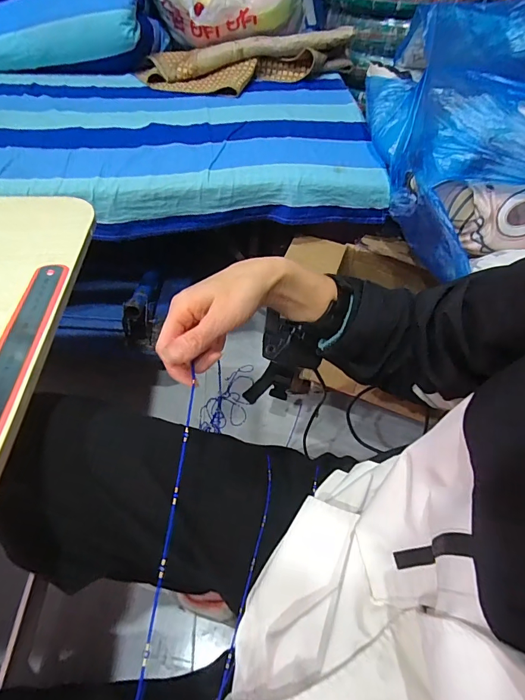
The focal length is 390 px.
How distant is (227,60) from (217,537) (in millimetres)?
921

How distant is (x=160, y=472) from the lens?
38.9 cm

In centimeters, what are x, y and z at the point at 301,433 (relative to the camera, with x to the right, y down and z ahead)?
(8.1, 17.1, 84.9)

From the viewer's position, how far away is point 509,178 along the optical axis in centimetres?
53.2

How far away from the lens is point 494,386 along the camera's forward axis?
23.8 centimetres

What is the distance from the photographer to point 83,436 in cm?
37.3

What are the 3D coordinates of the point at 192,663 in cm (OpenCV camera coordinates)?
(-10.4, 45.5, 61.3)

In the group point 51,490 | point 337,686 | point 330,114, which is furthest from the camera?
point 330,114

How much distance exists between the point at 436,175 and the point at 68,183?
0.566 metres

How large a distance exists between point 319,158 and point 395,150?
0.123 m

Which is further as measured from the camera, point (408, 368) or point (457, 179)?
point (457, 179)

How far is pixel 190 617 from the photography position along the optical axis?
65.8cm

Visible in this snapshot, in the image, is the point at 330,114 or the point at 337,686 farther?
the point at 330,114

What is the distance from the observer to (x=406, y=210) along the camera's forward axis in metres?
0.585

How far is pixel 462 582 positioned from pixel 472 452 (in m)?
0.065

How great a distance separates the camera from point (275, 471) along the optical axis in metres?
0.434

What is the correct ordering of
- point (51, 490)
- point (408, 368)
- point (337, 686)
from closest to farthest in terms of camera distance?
point (337, 686) < point (51, 490) < point (408, 368)

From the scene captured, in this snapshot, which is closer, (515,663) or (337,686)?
(515,663)

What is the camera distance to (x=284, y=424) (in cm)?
86.7

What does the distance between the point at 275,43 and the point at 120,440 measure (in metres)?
0.884

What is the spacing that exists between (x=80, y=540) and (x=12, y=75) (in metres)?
1.008

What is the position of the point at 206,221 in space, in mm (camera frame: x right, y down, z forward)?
(-97, -224, 646)

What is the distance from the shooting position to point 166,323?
0.305 meters
